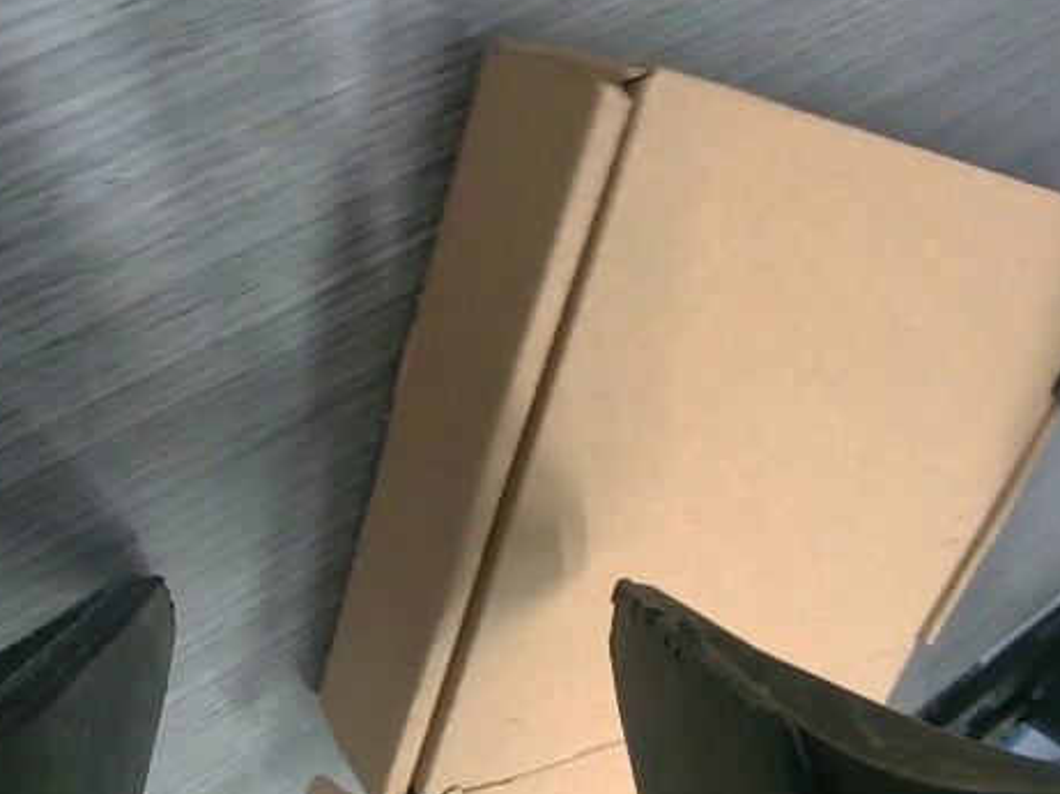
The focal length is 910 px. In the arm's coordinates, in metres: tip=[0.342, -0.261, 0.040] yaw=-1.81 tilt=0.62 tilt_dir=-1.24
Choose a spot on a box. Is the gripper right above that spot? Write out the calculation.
Box: at (741, 346)
Spot straight below the gripper: (320, 520)
Gap right in the picture ≈ 0.065 m
Gap up in the picture ≈ 0.033 m
Picture right, in the arm's axes = (cos(yaw), sin(yaw)) = (cos(-1.81), sin(-1.81)) = (-0.237, -0.972)
Picture up, in the arm's axes = (-sin(yaw), cos(yaw)) = (0.972, -0.237)
Move = gap right × picture right + gap up × picture up = 0.065 × (-0.237, -0.972) + 0.033 × (0.972, -0.237) = (0.017, -0.071) m
Goal = tip + move = (0.342, -0.261) + (0.017, -0.071) = (0.359, -0.332) m
Length of the move = √(0.017² + (-0.071)²) = 0.073 m
Lined up (within 0.02 m)? 0.073 ≥ 0.02, so no
